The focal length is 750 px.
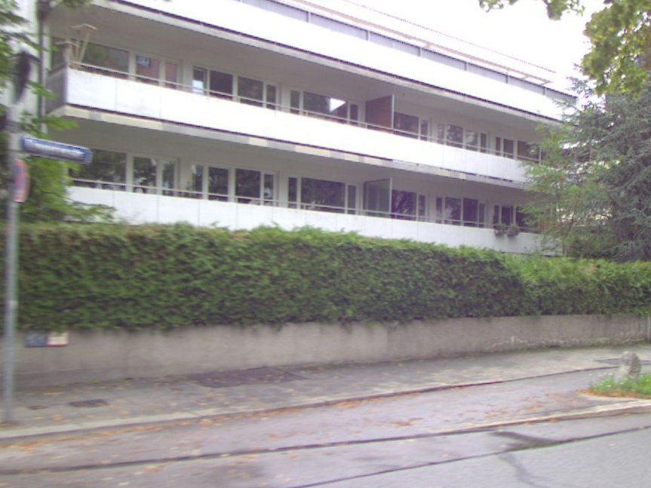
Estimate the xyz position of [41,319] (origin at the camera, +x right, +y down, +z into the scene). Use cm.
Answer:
(-357, 92, 955)

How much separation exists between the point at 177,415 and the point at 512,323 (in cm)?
924

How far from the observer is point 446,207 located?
28.9 metres

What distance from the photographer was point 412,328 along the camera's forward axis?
13709 mm

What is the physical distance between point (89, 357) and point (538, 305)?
32.7 ft

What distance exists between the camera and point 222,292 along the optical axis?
11.1 m

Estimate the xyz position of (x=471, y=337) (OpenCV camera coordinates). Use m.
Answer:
(2.89, 1.79, 14.69)

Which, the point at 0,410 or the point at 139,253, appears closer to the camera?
the point at 0,410

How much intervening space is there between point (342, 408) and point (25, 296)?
4.16 meters

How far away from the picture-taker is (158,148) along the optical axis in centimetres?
2152

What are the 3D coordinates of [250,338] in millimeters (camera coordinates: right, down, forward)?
(-1142, 1401, 11562)

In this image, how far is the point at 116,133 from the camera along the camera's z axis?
20758 millimetres

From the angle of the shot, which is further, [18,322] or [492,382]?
[492,382]

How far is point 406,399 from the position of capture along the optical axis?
9.67 meters

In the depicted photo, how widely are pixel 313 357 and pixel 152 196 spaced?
9127 millimetres

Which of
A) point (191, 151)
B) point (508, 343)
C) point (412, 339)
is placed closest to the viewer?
point (412, 339)

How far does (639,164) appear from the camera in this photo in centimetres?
2467

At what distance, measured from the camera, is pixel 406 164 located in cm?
2540

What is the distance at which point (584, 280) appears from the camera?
17.2 metres

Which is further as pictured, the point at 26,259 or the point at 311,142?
the point at 311,142

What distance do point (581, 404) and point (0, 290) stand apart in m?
7.32

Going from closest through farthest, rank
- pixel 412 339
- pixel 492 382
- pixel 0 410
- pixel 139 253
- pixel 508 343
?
1. pixel 0 410
2. pixel 139 253
3. pixel 492 382
4. pixel 412 339
5. pixel 508 343

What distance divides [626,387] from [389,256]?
4.60 meters
